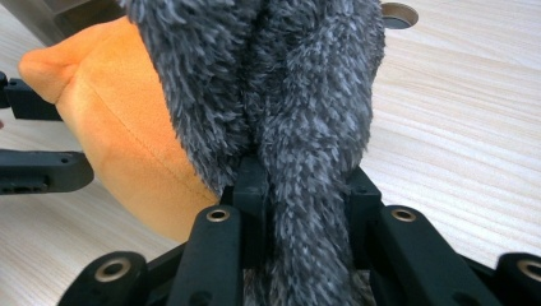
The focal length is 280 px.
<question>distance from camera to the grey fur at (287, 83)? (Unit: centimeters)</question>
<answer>8.3 centimeters</answer>
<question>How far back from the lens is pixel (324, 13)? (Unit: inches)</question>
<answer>3.2 inches</answer>
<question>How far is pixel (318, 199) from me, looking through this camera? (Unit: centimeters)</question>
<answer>7.2 centimeters</answer>
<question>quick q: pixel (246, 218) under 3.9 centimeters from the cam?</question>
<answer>no</answer>
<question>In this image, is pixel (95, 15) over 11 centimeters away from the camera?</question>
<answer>yes</answer>
